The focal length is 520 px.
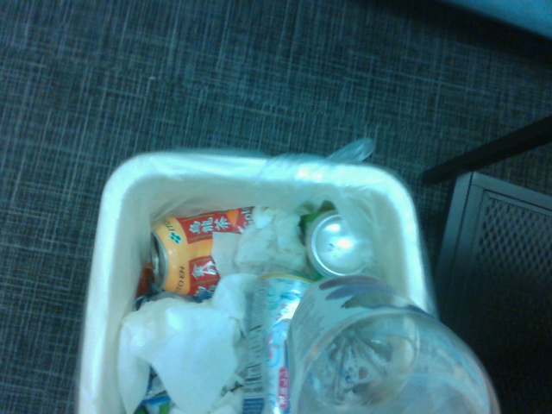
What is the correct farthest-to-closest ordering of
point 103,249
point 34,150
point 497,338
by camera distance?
1. point 34,150
2. point 497,338
3. point 103,249

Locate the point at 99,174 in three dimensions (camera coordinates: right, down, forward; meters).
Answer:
(-0.262, -0.040, 0.776)

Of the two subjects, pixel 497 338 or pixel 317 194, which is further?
pixel 497 338

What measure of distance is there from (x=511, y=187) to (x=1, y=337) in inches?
28.99

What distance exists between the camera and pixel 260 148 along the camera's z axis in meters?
0.799

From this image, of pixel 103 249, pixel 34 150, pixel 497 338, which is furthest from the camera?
pixel 34 150

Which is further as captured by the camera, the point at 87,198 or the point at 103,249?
the point at 87,198

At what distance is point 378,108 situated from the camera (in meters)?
0.834

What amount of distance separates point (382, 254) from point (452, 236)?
32.0 centimetres

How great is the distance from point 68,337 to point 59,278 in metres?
0.086

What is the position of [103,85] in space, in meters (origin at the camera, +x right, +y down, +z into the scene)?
(-0.259, -0.174, 0.790)

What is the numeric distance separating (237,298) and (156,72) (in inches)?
18.47

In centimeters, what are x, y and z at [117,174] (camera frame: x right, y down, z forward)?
(-11.4, -2.0, 37.6)

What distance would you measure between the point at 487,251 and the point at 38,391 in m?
0.646

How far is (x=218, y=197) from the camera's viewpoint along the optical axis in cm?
43.1

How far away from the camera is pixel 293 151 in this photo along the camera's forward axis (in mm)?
807

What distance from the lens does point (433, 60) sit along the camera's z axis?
33.60 inches

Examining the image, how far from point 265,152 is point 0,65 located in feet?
1.345

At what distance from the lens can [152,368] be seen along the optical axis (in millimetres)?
437

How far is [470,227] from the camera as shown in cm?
69.5

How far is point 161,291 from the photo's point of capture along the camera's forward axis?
48.1 centimetres

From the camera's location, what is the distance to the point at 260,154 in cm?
79.9

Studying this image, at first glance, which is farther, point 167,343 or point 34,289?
point 34,289
